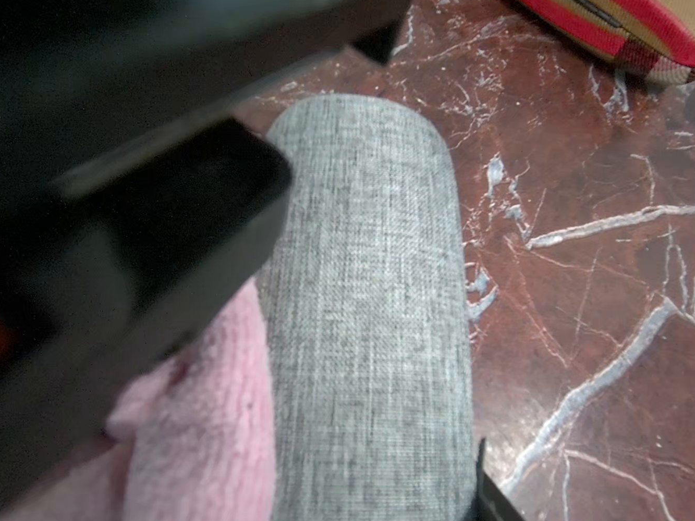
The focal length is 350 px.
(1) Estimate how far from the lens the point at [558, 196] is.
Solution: 15.3cm
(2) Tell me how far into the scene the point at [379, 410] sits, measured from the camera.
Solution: 7.4cm
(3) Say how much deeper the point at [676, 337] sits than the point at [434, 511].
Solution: 6.5cm
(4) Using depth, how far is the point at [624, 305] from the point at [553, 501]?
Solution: 7.5cm
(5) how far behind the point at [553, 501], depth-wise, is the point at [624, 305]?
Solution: 2.9cm
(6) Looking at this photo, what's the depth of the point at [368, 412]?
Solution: 7.4cm
